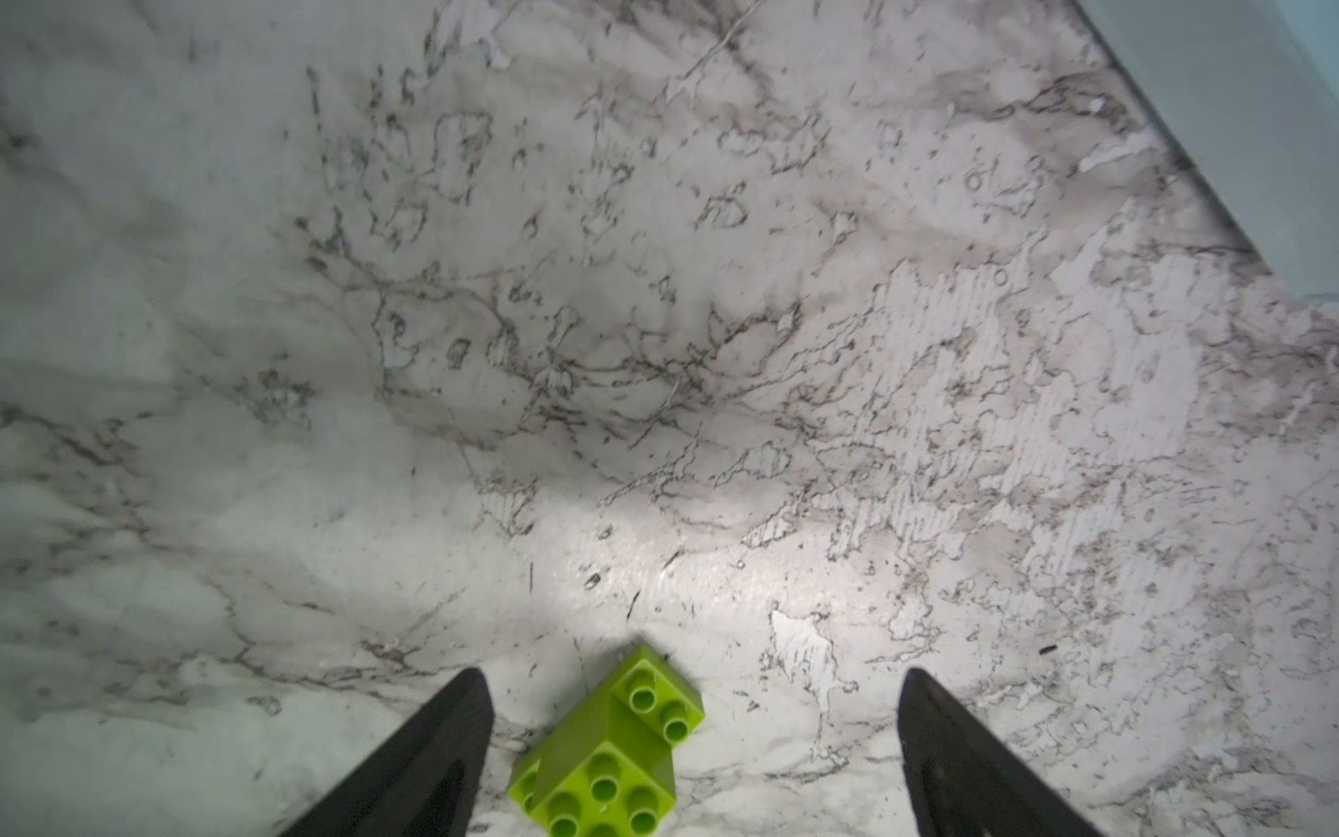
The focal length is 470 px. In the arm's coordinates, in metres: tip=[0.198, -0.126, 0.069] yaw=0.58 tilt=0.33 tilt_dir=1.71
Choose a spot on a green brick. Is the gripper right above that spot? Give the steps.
Green brick: at (593, 782)
Where the gripper would land: (656, 554)
Error right in the image ≈ -0.021 m
Error up in the image ≈ -0.050 m
Image right, in the arm's axes = (cos(yaw), sin(yaw)) = (cos(0.58), sin(0.58)) = (0.836, 0.548)
Image up, in the arm's axes = (-sin(yaw), cos(yaw)) = (-0.548, 0.836)
Move = error right × image right + error up × image up = -0.021 × (0.836, 0.548) + (-0.050) × (-0.548, 0.836) = (0.010, -0.053) m
Target = tip + move = (0.198, -0.126) + (0.010, -0.053) = (0.208, -0.179) m
Distance to move = √(0.010² + (-0.053)²) = 0.054 m
Lined up (within 0.02 m)? 0.054 ≥ 0.02, so no
